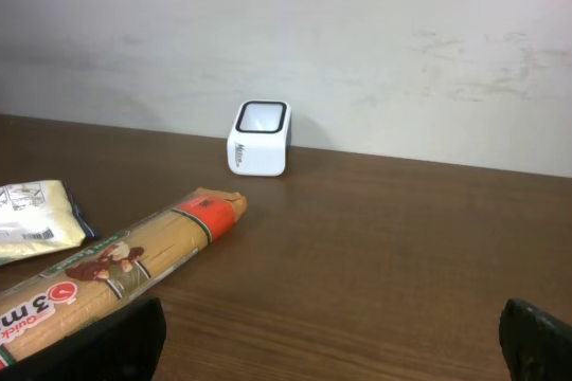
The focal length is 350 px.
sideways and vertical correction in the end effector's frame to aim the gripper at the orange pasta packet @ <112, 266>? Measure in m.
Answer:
Left by 0.197 m, down by 0.119 m
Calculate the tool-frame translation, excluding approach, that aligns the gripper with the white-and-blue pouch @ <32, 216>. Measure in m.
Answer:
Left by 0.339 m, down by 0.116 m
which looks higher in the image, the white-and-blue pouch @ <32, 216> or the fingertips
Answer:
The white-and-blue pouch @ <32, 216>
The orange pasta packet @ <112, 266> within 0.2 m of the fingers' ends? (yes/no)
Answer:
No
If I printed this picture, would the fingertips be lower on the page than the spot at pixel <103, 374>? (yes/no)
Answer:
No
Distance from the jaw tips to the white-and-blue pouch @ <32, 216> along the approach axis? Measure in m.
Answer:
Around 0.262 m
